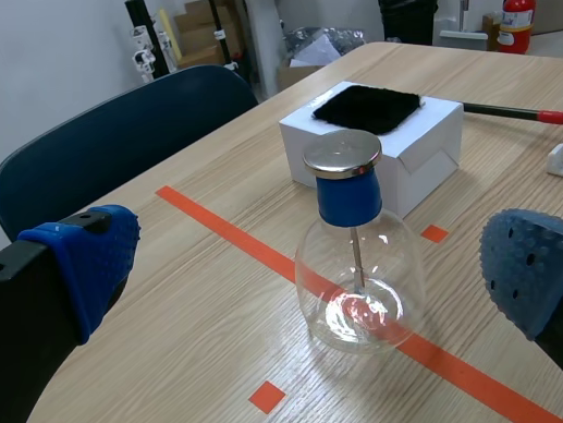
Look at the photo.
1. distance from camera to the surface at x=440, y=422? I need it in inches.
About 10.6 inches.
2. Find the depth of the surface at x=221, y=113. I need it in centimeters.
About 72.2 centimeters.
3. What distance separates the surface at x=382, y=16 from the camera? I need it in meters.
About 2.282 meters.
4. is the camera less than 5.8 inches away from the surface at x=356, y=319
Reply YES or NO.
NO.
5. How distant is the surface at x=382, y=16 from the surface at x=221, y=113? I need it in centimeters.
About 188.4 centimeters.
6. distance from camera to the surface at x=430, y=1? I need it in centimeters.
About 219.8 centimeters.
